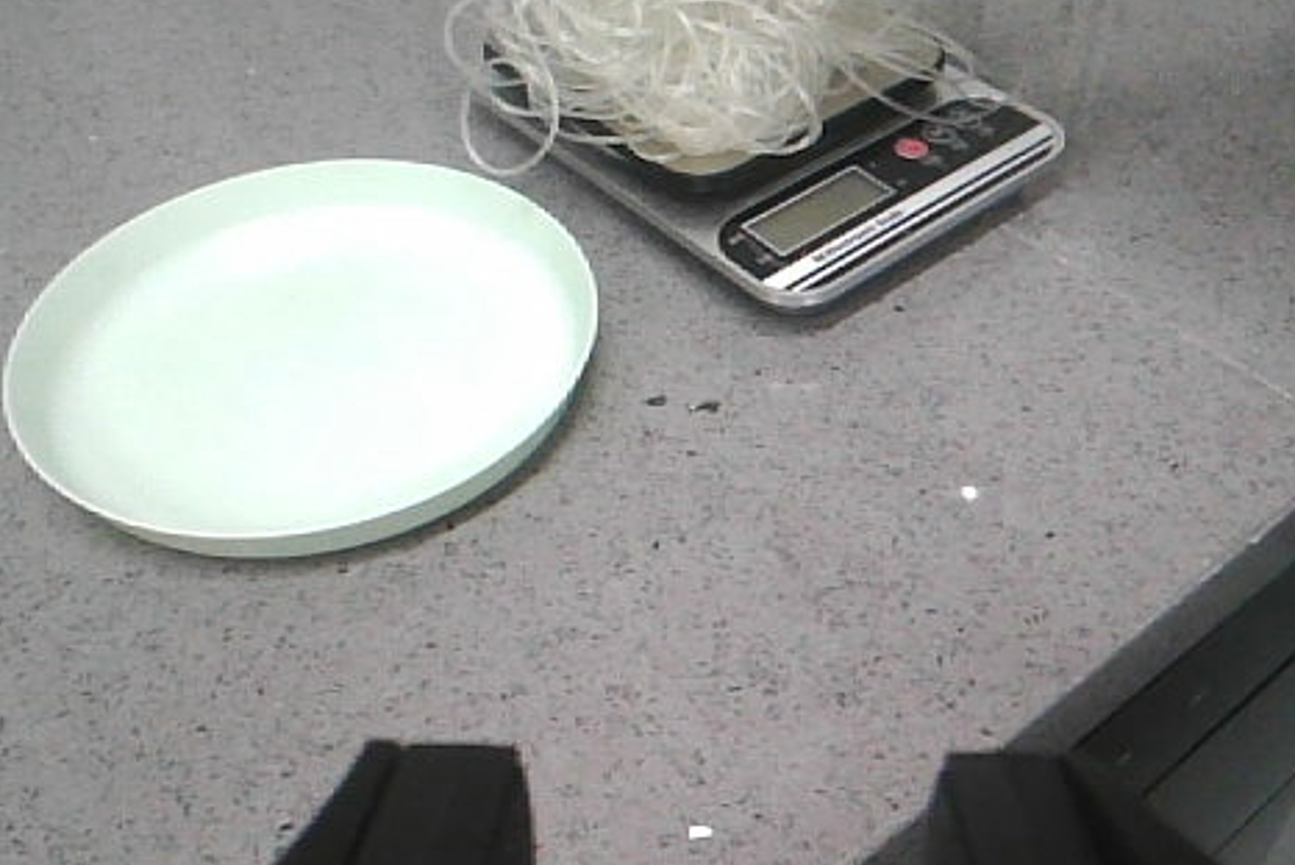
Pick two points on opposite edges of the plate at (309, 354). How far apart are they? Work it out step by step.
Real size ≈ 18.0 cm
Opposite edges: (8, 408), (597, 310)
Apparent size = √((597 - 8)² + (408 - 310)²) = 597 px
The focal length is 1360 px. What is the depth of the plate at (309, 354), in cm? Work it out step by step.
Depth = focal length × real size / apparent size = 1360 × 18.0 / 597 = 41.0 cm
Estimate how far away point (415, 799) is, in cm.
10.2
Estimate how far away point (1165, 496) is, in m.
0.407
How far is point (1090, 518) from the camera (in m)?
0.401
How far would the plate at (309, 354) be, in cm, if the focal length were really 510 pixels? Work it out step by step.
Depth = focal length × real size / apparent size = 510 × 18.0 / 597 = 15.4 cm
